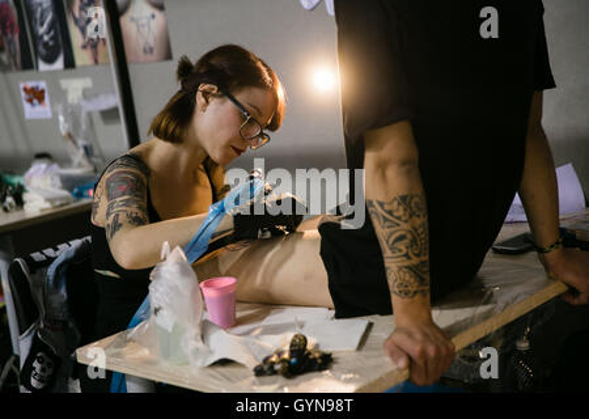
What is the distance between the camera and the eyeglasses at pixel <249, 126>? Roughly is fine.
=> 166 cm
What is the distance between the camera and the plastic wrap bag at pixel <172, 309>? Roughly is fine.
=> 128 cm
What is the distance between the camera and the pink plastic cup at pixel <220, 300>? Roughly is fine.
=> 138 cm
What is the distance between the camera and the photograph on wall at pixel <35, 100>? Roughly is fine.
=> 312 cm
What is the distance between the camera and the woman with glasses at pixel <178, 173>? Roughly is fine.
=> 179 cm
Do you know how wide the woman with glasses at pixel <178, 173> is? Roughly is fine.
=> 47 cm
